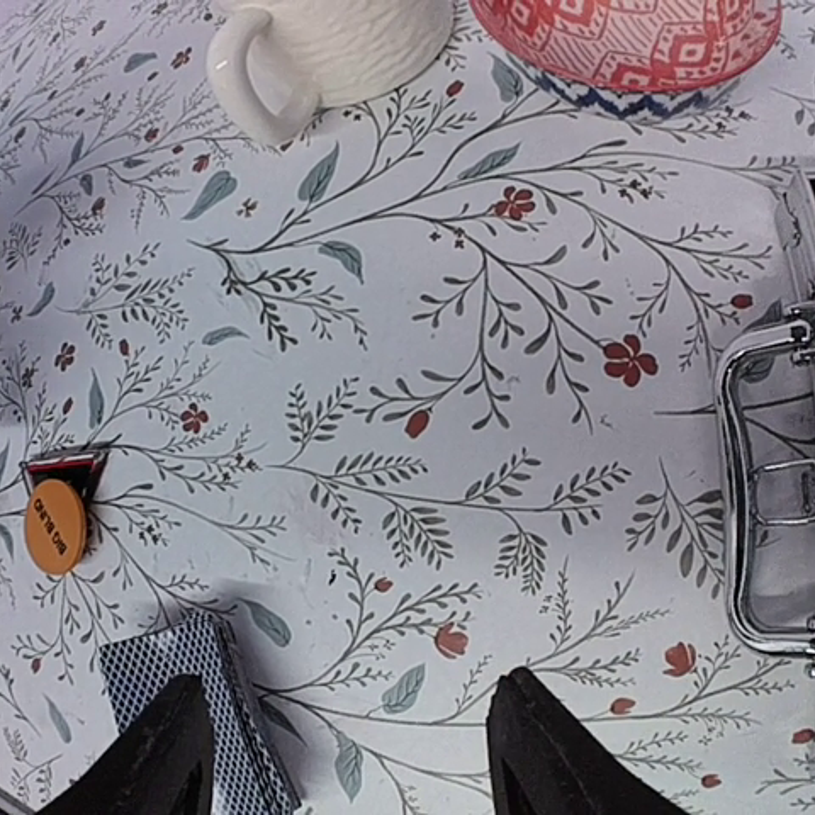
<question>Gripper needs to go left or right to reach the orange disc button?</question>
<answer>left</answer>
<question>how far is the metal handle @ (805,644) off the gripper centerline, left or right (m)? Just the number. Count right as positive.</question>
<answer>+0.135</answer>
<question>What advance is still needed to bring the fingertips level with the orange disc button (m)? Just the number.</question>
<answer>0.150</answer>
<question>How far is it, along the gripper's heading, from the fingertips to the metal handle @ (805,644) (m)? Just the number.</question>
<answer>0.018</answer>
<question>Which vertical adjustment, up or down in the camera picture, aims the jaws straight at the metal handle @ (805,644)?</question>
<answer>down</answer>
